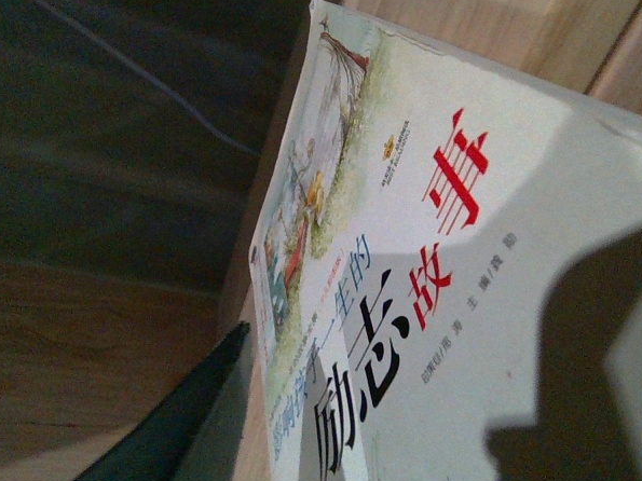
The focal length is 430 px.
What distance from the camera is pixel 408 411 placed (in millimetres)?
75

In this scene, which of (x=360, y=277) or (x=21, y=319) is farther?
(x=21, y=319)

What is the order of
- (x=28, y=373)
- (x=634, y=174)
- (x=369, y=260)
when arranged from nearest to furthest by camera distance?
(x=634, y=174)
(x=369, y=260)
(x=28, y=373)

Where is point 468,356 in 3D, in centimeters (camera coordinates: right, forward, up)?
(2.2, 6.5, -1.8)

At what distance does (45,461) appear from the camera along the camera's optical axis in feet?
0.88

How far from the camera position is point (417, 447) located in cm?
7.2

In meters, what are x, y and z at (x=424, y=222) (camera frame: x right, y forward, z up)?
(0.020, 0.082, 0.003)

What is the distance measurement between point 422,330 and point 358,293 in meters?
0.03

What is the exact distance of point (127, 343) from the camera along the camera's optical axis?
379 millimetres

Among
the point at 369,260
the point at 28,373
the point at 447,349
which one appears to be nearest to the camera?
the point at 447,349

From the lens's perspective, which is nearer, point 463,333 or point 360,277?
point 463,333

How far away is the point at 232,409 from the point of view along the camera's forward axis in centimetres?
8.3

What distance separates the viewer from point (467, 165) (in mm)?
73

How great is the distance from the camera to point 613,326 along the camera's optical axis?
0.155 feet

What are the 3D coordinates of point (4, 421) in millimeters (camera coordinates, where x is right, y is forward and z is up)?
(-212, 284, -121)

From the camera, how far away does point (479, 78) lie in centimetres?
7.3

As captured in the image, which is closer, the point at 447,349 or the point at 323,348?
the point at 447,349

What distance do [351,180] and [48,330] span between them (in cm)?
35.9

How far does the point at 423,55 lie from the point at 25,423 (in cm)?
33.8

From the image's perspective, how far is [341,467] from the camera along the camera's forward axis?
0.09 meters

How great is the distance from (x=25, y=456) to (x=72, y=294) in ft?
0.60

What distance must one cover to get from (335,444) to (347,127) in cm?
8.6

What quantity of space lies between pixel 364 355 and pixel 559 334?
4.8 centimetres
